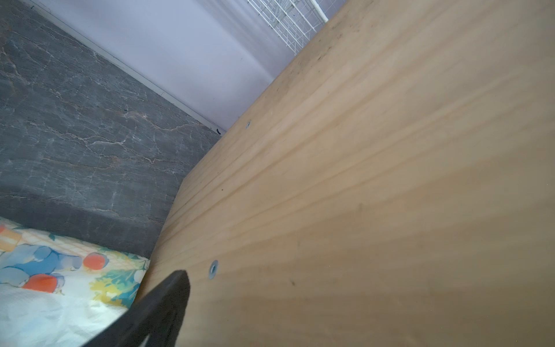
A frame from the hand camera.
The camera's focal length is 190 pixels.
Please report the distance between the lens and the surface at x=136, y=62. (Unit: cm) Answer: 36.1
Taking 20 centimetres as the threshold, is the surface at x=153, y=173 beyond it from the camera? Return a boolean. Answer: true
Find the distance between the surface at x=422, y=28 and the camera. (Unit: cm) Answer: 8.1
distance camera the surface at x=79, y=302
(Unit: cm) Answer: 17.0
Using depth, how far is the surface at x=422, y=28 from the surface at x=79, y=302 (cm)? Answer: 29.9
